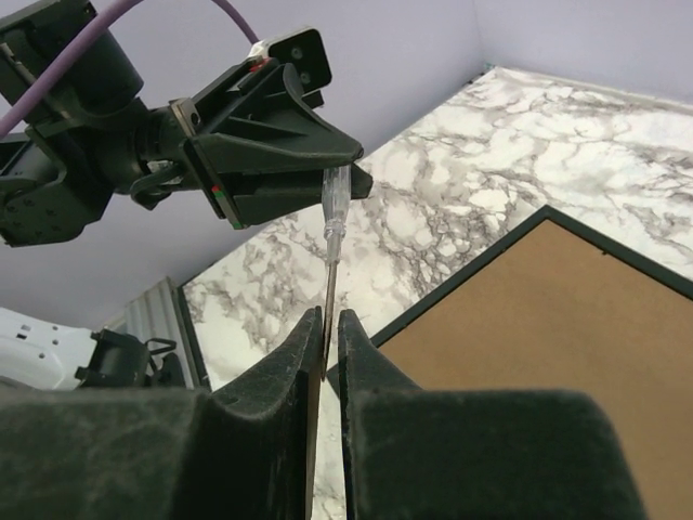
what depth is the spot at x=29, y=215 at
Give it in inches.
11.0
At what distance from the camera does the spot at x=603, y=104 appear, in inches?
24.0
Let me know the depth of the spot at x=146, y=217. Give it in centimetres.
70.3
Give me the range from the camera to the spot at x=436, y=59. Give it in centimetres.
79.4
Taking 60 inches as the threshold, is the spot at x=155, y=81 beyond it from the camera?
nope
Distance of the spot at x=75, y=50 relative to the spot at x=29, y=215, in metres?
0.125
